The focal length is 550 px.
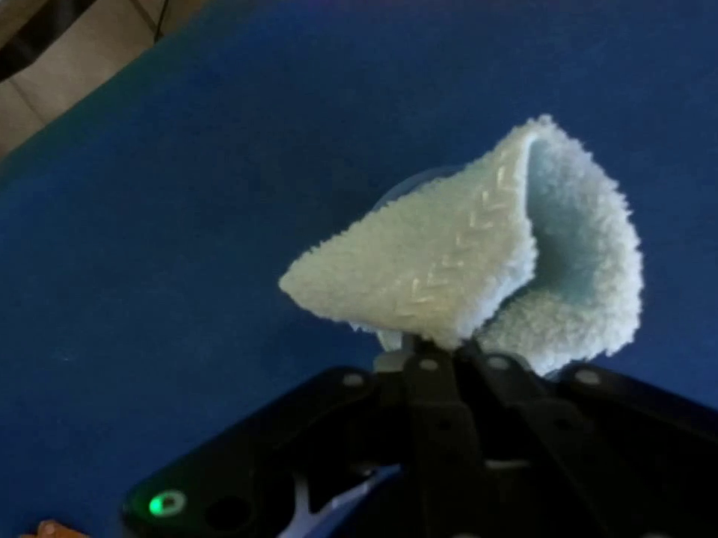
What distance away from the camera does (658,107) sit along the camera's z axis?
0.268 m

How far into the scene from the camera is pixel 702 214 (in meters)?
0.276

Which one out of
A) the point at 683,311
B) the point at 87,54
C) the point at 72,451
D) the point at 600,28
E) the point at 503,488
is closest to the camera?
the point at 503,488

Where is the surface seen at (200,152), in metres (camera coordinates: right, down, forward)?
(-0.080, -0.059, 0.276)

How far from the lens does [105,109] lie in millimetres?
272

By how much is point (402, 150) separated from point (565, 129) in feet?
0.259

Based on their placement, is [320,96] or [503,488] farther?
[320,96]

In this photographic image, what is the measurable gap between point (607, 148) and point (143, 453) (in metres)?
0.294

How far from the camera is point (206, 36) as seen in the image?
26.6 cm

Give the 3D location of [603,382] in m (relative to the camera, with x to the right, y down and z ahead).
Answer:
(0.052, 0.024, 0.120)

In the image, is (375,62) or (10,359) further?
(10,359)

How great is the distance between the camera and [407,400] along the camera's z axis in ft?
0.360

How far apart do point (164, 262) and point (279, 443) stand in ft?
0.691

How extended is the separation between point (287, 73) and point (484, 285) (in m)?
0.180

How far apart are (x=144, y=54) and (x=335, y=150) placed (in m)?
0.108

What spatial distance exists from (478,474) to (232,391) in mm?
233

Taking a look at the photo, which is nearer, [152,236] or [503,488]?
[503,488]

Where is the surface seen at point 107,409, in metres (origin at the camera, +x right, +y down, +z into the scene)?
(-0.141, 0.078, 0.300)

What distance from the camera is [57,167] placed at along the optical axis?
0.278 metres

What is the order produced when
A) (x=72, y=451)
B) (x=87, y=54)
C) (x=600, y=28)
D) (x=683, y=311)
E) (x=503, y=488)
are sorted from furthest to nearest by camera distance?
(x=87, y=54) → (x=72, y=451) → (x=683, y=311) → (x=600, y=28) → (x=503, y=488)

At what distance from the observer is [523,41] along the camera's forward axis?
0.264 metres

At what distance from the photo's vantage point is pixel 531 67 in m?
0.266

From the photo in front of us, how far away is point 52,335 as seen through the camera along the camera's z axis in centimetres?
29.4
